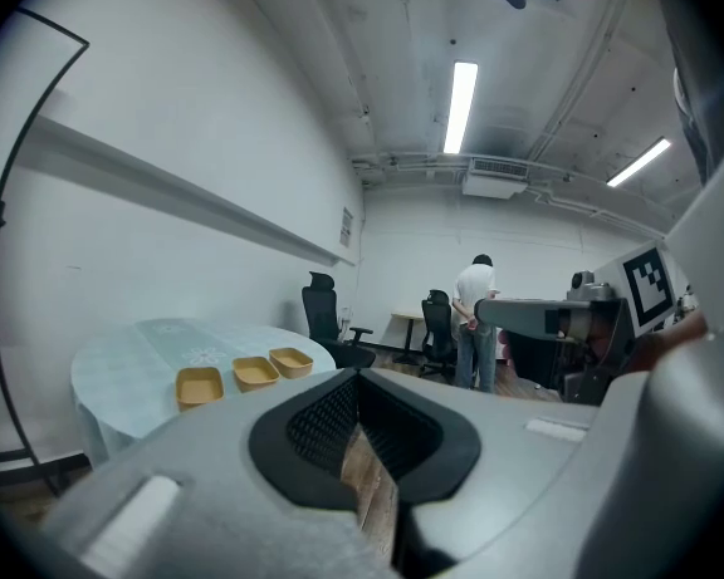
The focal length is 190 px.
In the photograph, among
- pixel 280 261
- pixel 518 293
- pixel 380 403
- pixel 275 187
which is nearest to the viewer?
pixel 380 403

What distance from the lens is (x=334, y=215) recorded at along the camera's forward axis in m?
2.445

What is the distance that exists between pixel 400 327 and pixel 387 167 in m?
2.766

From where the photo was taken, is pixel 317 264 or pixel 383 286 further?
pixel 383 286

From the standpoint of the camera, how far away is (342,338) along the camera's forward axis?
3.271 metres

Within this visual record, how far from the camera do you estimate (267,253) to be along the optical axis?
1.547m

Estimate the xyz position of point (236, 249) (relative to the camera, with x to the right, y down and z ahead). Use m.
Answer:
(-0.926, -0.289, 1.230)

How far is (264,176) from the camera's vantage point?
1.168m

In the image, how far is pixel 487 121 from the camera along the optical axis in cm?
166.7

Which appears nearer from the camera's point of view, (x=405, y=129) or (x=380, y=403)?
(x=380, y=403)

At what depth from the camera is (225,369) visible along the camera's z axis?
515 millimetres

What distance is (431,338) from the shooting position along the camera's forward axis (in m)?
2.277

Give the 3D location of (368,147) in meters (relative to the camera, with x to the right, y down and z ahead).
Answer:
(0.122, -2.184, 2.480)

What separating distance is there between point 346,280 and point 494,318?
3083 millimetres

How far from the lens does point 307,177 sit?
5.573 feet

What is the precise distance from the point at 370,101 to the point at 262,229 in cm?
201.7

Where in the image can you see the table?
(131,362)

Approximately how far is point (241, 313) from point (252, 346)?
0.743 meters
